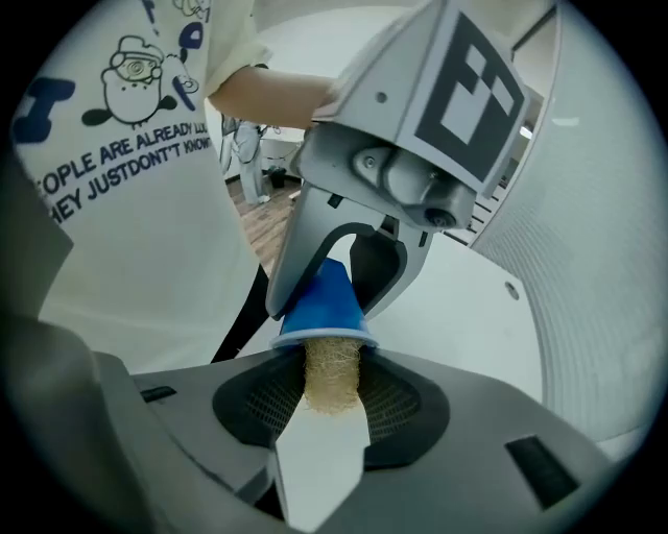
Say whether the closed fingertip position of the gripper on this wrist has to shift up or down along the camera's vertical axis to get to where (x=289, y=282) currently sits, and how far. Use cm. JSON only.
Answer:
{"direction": "up", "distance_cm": 4.2}

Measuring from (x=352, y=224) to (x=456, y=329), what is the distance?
267 millimetres

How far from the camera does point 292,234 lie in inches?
3.82

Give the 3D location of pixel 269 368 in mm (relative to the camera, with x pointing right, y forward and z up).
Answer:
(-26, 54, -41)

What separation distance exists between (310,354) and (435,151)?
0.115m

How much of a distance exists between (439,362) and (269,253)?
1.309 metres

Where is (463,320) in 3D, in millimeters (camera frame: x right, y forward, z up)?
(236, 229, -100)

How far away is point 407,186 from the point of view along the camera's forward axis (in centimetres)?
8.1

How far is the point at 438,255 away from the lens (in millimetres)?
340

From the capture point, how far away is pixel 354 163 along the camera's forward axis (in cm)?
7.8

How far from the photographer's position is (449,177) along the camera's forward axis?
7.3 cm

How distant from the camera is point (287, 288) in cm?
11.0

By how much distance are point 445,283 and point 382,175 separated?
0.299m

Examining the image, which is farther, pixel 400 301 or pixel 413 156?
pixel 400 301

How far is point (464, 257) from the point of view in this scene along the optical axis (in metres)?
0.351

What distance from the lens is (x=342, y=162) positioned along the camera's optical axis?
8.0cm

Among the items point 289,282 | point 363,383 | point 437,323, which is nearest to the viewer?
point 363,383

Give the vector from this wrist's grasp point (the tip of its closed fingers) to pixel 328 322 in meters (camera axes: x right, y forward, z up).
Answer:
(0.004, -0.022, 0.021)

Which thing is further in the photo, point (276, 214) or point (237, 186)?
point (237, 186)

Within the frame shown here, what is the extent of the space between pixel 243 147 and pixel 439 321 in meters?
1.974

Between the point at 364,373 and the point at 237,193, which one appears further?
the point at 237,193

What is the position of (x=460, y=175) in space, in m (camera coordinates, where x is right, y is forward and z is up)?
(0.064, 0.060, 0.046)

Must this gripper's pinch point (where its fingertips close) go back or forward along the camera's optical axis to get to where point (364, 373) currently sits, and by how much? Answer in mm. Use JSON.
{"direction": "back", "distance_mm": 35}

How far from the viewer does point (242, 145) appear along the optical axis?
1.224 m

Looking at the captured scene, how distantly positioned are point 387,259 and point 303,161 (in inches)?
3.94

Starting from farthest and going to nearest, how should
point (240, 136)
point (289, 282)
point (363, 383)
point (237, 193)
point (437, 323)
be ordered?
point (237, 193)
point (240, 136)
point (437, 323)
point (289, 282)
point (363, 383)

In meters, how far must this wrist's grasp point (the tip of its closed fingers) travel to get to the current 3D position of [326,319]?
0.030
